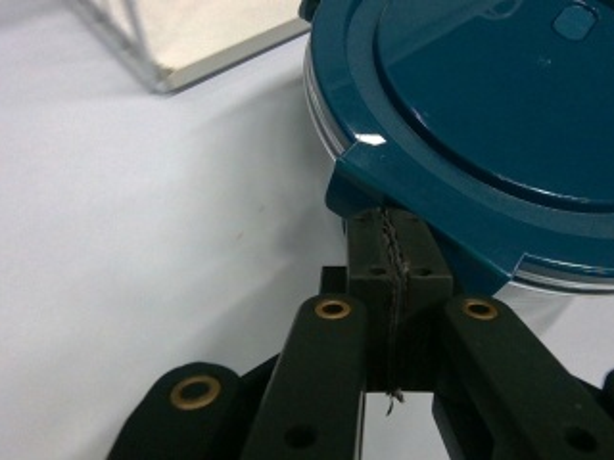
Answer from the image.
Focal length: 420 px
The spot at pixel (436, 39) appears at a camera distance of 12.1 centimeters.
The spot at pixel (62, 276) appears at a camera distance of 15.4 centimeters.
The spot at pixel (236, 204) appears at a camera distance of 17.3 centimeters.
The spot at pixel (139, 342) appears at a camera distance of 14.4 centimeters.
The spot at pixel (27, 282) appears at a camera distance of 15.2 centimeters.
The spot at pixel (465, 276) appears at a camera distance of 9.1 centimeters.
